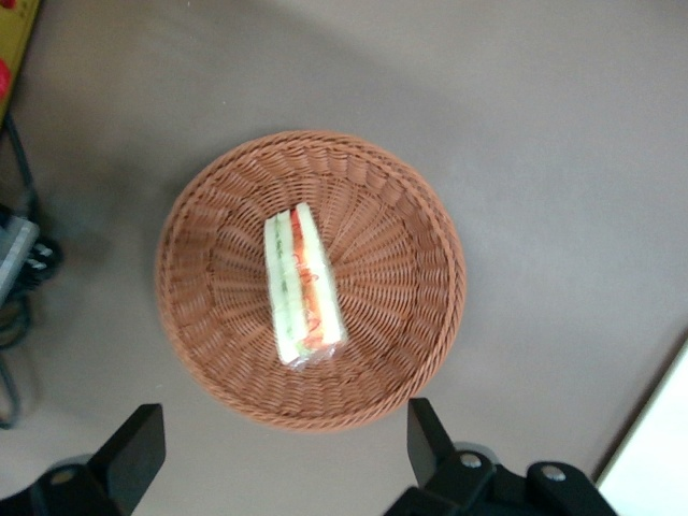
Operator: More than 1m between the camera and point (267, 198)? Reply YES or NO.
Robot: NO
